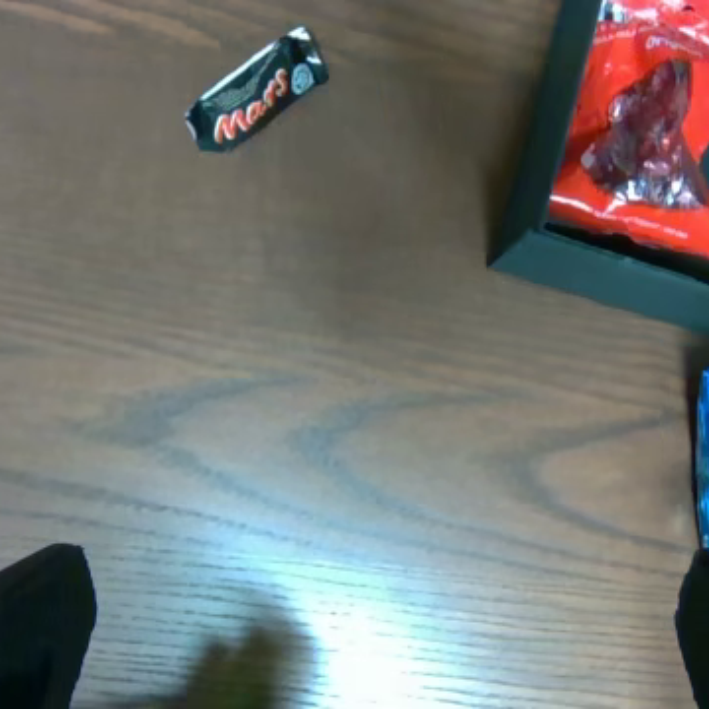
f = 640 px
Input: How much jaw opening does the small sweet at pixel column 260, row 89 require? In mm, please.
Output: ~31 mm.
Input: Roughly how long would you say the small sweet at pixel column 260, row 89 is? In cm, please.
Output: ~8.2 cm.
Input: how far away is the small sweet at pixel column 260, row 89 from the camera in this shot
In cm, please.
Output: ~33.5 cm.
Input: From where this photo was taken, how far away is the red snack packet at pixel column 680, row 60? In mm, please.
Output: ~330 mm.
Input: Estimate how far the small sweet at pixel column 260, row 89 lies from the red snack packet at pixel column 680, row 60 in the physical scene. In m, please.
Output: ~0.219 m.
